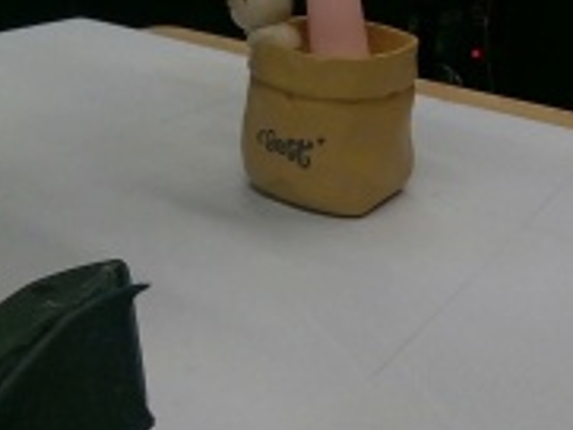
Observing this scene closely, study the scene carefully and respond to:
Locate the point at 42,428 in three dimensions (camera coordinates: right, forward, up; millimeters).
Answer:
(-23, 70, -21)

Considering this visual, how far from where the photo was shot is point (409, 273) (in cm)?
28.2

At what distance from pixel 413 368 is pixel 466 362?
0.062ft

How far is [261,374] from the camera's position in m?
0.23

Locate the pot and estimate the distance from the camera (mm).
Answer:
[327,124], 307 mm

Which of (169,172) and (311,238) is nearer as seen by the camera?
(311,238)

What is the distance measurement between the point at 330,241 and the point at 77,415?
23.7cm

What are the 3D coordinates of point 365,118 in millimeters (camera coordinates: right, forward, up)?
(36, 307, 42)

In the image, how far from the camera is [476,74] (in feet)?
6.51

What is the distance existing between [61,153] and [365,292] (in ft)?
0.70

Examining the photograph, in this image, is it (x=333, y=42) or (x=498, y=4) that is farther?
(x=498, y=4)

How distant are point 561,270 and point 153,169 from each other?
21.8 cm

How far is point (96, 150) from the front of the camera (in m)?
0.41

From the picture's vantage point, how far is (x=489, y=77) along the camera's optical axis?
75.95 inches

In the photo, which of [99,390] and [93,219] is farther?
[93,219]

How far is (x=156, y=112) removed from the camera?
1.534 feet

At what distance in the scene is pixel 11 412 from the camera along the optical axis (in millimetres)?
65

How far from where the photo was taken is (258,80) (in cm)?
32.6
